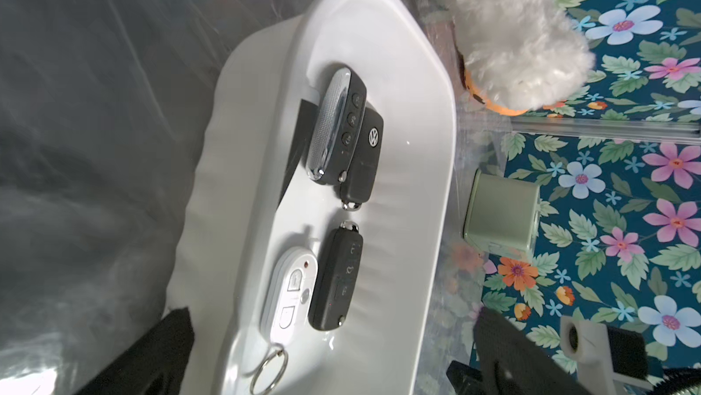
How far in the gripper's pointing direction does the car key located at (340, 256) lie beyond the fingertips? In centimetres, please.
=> 8.1 cm
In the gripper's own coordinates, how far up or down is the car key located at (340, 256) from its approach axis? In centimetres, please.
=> down by 5.3 cm
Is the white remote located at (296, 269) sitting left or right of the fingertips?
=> left
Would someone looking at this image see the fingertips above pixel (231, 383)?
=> yes
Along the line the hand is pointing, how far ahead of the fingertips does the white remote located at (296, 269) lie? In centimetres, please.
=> 6.3 cm
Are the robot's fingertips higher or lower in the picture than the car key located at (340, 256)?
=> lower
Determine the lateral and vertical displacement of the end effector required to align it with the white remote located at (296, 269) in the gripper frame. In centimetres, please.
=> left by 2.5 cm, down by 4.4 cm
